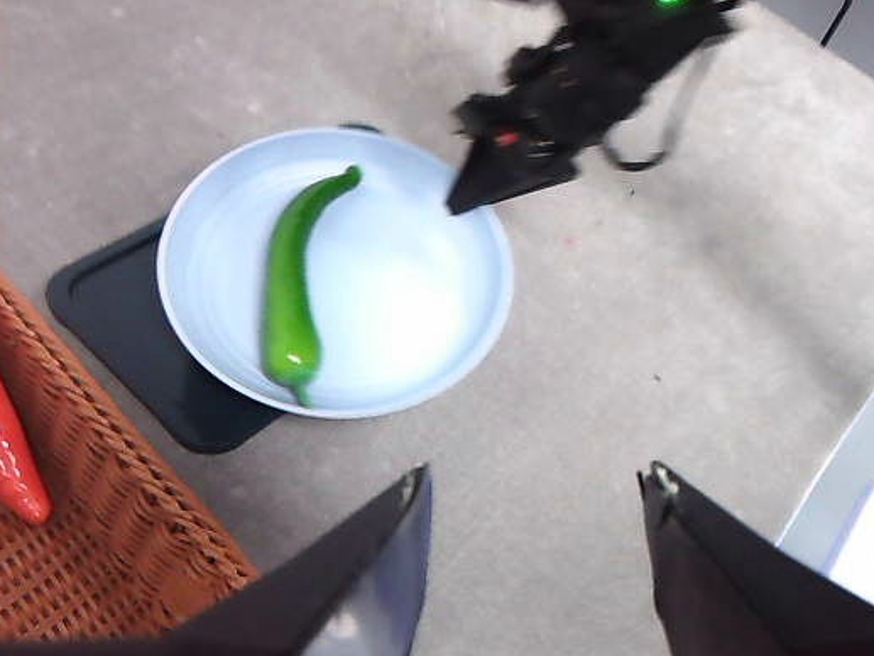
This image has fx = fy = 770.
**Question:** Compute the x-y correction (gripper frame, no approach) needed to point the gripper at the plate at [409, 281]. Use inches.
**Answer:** left 3.6 inches and down 3.3 inches

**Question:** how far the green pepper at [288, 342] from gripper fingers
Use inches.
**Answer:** 14.6 inches

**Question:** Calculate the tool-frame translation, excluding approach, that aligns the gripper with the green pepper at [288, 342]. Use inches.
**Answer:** left 6.0 inches and down 3.8 inches

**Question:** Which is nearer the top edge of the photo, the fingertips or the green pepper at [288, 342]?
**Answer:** the green pepper at [288, 342]

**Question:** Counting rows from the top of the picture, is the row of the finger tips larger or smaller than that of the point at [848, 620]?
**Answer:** smaller

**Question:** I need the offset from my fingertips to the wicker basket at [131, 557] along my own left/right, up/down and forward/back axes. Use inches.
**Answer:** left 8.1 inches, down 6.6 inches and forward 8.5 inches

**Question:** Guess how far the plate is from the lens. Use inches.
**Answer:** 21.2 inches

